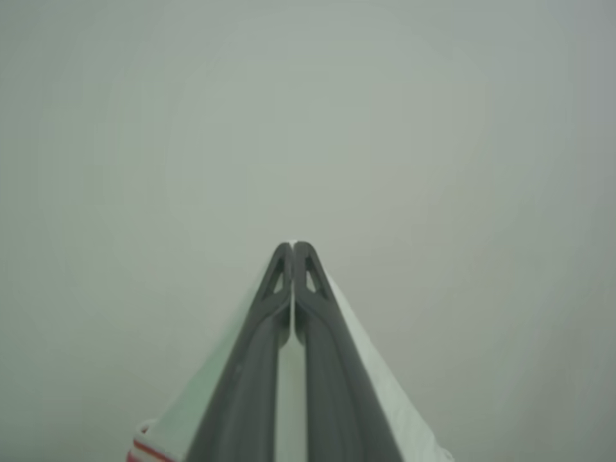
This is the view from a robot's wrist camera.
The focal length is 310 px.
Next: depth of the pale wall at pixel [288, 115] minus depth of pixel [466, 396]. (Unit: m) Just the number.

-0.165

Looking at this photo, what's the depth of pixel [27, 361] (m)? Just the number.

0.344

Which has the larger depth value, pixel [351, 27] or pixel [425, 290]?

pixel [425, 290]

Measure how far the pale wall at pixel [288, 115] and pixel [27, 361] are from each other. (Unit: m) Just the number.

0.453

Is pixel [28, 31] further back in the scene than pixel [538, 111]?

nope

